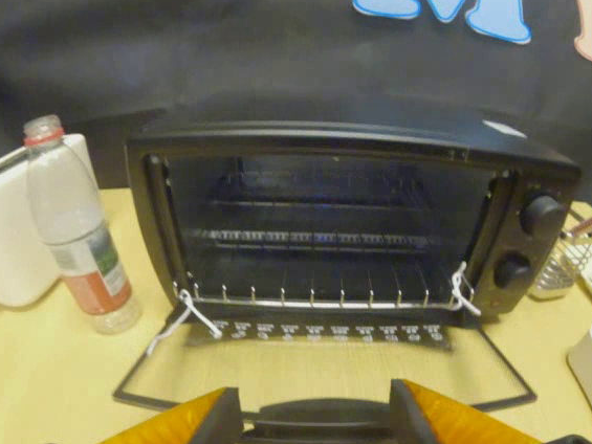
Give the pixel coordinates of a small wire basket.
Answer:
[563, 268]

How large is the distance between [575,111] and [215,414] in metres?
0.81

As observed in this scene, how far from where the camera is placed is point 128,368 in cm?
24.6

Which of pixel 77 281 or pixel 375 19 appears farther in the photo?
pixel 375 19

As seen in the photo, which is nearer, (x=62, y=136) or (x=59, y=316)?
(x=62, y=136)

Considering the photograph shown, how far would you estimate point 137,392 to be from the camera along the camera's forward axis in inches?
8.76

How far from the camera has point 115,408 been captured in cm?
20.5

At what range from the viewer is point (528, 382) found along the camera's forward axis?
214 mm

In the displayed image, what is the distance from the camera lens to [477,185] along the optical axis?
0.23 metres

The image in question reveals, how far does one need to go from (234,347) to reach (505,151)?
28.1 cm

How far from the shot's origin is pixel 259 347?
27.3cm

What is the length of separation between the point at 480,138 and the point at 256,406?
28.7cm

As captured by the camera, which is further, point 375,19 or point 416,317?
point 375,19

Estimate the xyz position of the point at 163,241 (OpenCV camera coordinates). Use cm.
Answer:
(-10.4, 1.6, 25.0)

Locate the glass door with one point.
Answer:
[322,362]

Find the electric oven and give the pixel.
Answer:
(358, 221)

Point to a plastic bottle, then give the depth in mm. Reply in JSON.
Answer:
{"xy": [75, 226], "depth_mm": 225}

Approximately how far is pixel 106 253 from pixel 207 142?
146 mm

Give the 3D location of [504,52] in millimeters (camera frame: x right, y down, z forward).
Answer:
(370, -360, 449)

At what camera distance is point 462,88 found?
49.4cm

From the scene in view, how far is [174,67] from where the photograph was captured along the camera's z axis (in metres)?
0.48
